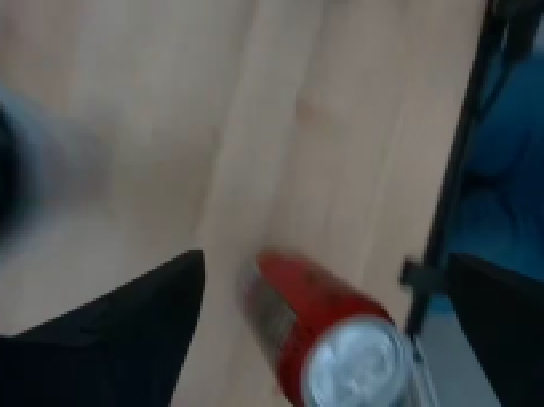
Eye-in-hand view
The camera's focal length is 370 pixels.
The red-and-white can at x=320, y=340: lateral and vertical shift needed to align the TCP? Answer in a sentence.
I'd say 0.1 cm to the left and 5.7 cm down.
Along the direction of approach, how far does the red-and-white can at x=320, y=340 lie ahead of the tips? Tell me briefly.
3.7 cm or so.
